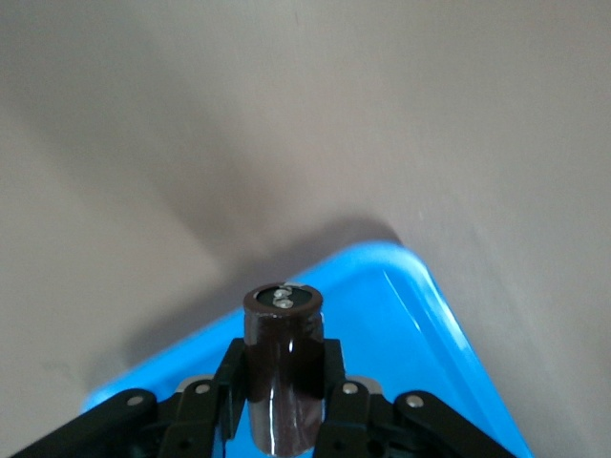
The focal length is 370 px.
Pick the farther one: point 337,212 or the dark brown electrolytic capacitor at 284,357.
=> point 337,212
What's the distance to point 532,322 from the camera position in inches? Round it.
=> 10
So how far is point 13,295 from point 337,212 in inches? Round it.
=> 9
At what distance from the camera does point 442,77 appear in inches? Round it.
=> 8
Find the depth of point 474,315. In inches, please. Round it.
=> 10
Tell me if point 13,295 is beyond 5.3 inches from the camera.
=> Yep.
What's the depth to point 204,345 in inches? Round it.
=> 9
